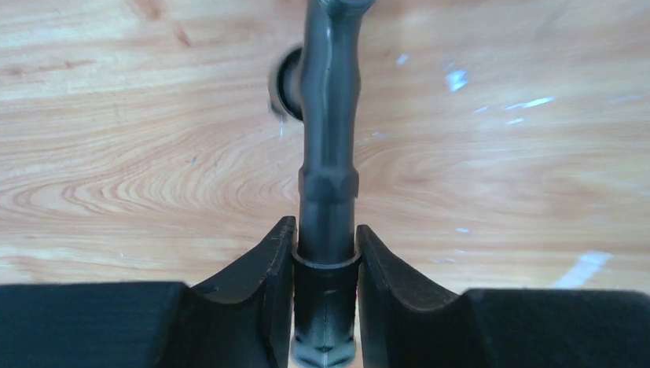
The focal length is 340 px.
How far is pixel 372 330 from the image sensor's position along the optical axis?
0.080 meters

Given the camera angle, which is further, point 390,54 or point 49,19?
point 49,19

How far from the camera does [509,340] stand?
0.031m

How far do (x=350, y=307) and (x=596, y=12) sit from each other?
165 mm

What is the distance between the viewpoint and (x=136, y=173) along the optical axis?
220 mm

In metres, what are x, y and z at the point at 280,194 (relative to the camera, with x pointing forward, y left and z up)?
(0.207, 0.027, -0.006)

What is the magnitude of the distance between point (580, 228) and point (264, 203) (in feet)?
0.595

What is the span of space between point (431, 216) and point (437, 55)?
0.288 ft

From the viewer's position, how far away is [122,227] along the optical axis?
0.784 feet

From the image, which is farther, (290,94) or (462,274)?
(462,274)

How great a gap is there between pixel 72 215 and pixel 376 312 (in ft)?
0.842

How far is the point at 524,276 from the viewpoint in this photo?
0.200 meters

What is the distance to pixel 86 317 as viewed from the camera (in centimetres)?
3.2

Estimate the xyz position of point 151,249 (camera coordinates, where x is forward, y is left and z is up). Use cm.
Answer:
(24.2, 12.4, -4.7)

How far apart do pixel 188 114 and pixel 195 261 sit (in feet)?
0.341

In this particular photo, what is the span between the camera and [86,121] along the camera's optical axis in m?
0.211

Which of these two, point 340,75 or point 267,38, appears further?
point 267,38

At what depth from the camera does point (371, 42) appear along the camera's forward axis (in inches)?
6.58

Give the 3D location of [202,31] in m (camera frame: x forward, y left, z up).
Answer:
(0.179, 0.065, 0.081)

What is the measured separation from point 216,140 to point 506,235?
178 millimetres

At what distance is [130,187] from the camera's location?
0.225 m

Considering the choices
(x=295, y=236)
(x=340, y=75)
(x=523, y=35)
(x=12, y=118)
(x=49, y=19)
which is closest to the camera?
(x=340, y=75)

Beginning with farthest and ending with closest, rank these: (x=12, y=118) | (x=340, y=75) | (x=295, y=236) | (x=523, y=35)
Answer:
1. (x=12, y=118)
2. (x=523, y=35)
3. (x=295, y=236)
4. (x=340, y=75)
